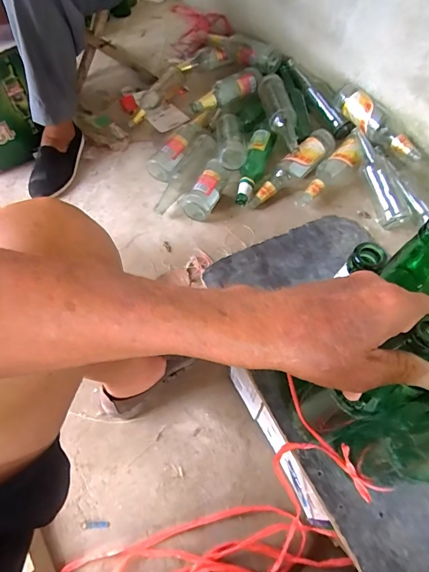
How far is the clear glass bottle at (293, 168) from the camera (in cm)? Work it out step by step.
Edge pixels: (249, 206), (332, 134)
True size ≈ 27.3 cm
Size in pixels = √((332 - 249)² + (206 - 134)²) = 110 px
Focal length ≈ 390 px
Distance from the camera = focal length × true size / size in pixels = 390 × 27.3 / 110 = 96.8 cm
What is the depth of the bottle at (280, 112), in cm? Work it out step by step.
Edge pixels: (266, 75), (293, 151)
True size ≈ 21.0 cm
Size in pixels = √((293 - 266)² + (151 - 75)²) = 81 px
Distance from the camera = focal length × true size / size in pixels = 390 × 21.0 / 81 = 101.1 cm
